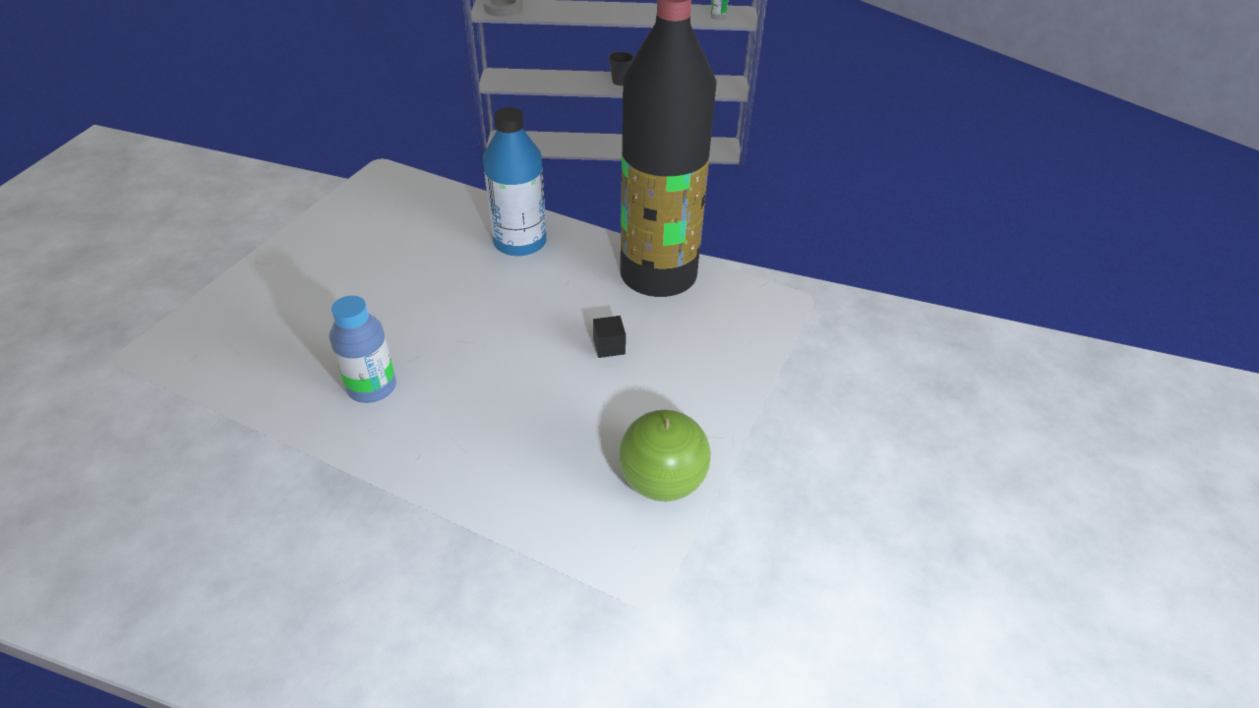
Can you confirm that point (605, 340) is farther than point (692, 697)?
Yes

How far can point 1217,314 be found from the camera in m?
2.260

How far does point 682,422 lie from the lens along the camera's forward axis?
703 millimetres

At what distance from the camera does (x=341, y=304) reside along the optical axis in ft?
2.463

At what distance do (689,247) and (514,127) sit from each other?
221 millimetres

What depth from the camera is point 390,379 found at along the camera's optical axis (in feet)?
2.646

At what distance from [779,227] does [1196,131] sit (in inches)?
65.25

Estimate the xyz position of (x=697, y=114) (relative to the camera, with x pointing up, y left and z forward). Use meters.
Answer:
(0.221, -0.063, 0.774)

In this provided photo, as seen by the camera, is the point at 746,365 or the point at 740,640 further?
the point at 746,365

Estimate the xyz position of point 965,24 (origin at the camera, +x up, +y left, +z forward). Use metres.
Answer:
(1.335, -1.359, 3.391)

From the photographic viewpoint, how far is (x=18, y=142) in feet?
8.998

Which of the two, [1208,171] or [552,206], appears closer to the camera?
[552,206]

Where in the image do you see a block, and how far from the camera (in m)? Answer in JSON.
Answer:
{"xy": [609, 336], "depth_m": 0.835}

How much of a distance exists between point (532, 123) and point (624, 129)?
2.183 metres

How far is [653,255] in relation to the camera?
0.882 m

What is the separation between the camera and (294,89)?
302.2 centimetres

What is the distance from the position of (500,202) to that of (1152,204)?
2479mm

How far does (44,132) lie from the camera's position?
278.8 centimetres
